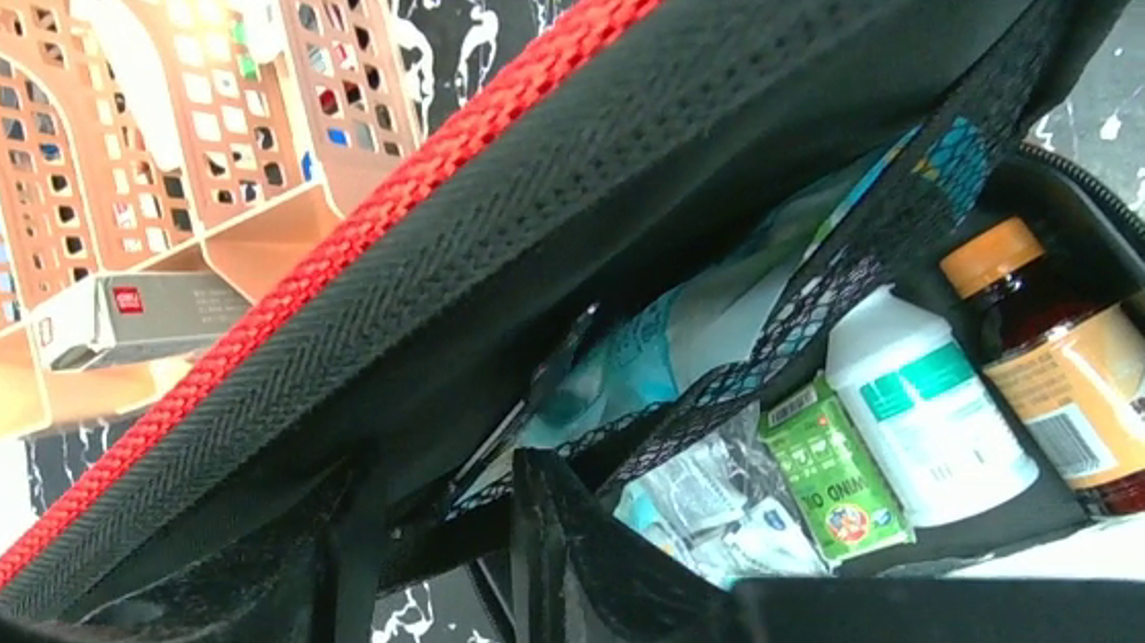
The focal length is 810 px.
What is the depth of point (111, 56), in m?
0.464
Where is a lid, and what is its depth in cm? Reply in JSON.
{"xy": [1002, 250], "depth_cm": 26.7}
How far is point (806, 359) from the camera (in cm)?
31.2
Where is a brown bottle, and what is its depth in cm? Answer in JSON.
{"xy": [1066, 355], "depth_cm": 25.3}
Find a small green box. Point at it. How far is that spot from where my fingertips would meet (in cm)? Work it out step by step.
Where the fingertips would meet: pixel (447, 463), depth ≈ 14.9 cm
Small green box: pixel (851, 508), depth ≈ 30.7 cm
Forward = object depth - fingertip depth = 30.7 - 14.9 = 15.8 cm
Right of the fingertips ≈ 14.6 cm
Down from the fingertips ≈ 3.6 cm
Total distance = sqrt(forward^2 + right^2 + down^2) = sqrt(15.8^2 + 14.6^2 + 3.6^2) = 21.8 cm
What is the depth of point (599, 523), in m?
0.102
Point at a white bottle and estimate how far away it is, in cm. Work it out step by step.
Pixel: (928, 420)
Edges: (867, 442), (975, 375)
Size in the image = sqrt((975 - 867)^2 + (442 - 375)^2) = 127 px
Actual size ≈ 4.2 cm
Distance = focal length * actual size / size in the image = 810 * 4.2 / 127 = 26.8 cm
